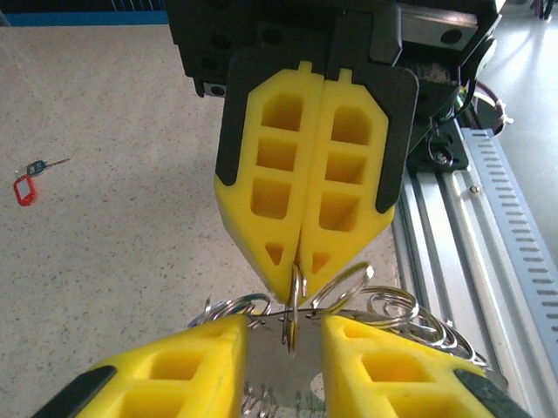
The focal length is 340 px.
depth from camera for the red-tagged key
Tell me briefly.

About 40.3cm from the camera.

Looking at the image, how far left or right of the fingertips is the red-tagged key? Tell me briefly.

31.3cm left, more or less.

